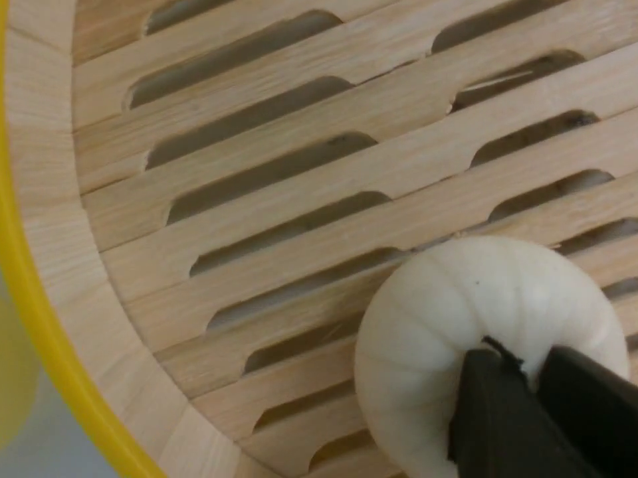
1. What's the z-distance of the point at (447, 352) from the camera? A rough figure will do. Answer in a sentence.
I'd say 0.11 meters.
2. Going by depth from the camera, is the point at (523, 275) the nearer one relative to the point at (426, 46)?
Yep.
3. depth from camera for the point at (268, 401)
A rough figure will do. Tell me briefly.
0.15 meters, roughly.
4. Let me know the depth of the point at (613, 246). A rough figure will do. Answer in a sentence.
It's 0.14 meters away.
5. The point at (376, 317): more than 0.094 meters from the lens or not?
Yep.
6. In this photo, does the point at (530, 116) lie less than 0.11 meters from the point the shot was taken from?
Nope.
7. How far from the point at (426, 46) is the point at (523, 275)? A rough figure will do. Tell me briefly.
Roughly 0.06 meters in a straight line.
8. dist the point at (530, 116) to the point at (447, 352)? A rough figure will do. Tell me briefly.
0.06 meters or so.
